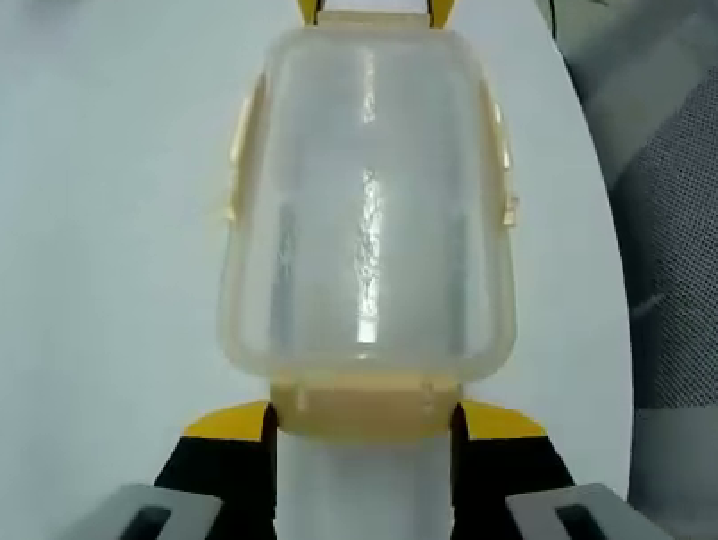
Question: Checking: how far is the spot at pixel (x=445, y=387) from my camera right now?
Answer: The spot at pixel (x=445, y=387) sits about 112 mm away.

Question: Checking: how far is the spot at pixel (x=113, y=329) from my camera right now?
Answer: The spot at pixel (x=113, y=329) sits about 217 mm away.

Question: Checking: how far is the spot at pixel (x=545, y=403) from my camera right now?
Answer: The spot at pixel (x=545, y=403) sits about 202 mm away.

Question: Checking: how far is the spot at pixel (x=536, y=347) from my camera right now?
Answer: The spot at pixel (x=536, y=347) sits about 211 mm away.

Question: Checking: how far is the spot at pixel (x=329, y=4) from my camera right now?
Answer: The spot at pixel (x=329, y=4) sits about 296 mm away.

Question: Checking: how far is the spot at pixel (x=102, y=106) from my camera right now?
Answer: The spot at pixel (x=102, y=106) sits about 269 mm away.

